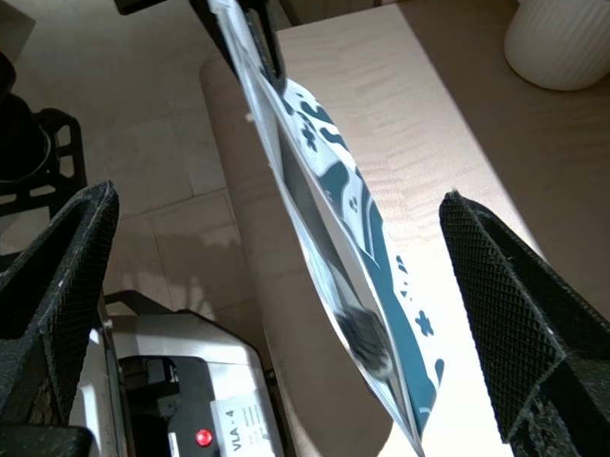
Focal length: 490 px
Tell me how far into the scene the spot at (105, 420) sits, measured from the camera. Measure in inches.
I'd estimate 17.2 in.

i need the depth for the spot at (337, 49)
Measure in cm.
46.9 cm.

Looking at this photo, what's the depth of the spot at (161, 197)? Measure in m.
Estimated at 1.292 m.

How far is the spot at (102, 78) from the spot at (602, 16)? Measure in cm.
Straight line: 147.0 cm.

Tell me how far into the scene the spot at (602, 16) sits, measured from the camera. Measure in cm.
I'd say 37.5 cm.

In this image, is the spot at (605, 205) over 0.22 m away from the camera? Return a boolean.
True

